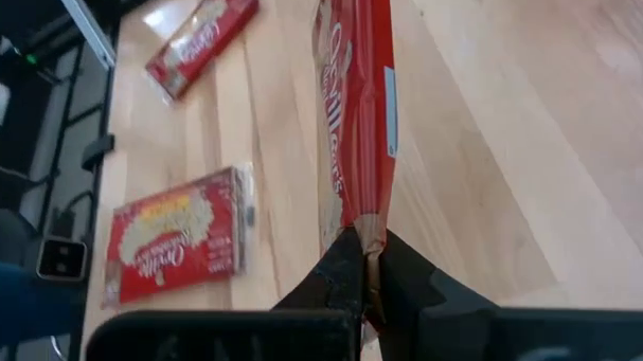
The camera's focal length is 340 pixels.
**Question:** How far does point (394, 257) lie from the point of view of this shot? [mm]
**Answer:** About 80mm

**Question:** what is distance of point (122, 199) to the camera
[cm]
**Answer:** About 39.7cm

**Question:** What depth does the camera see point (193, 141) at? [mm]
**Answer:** About 384mm

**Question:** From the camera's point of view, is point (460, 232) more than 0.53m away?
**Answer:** No

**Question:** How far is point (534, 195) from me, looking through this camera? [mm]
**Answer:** About 226mm

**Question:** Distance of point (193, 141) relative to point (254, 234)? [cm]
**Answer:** About 14.7cm

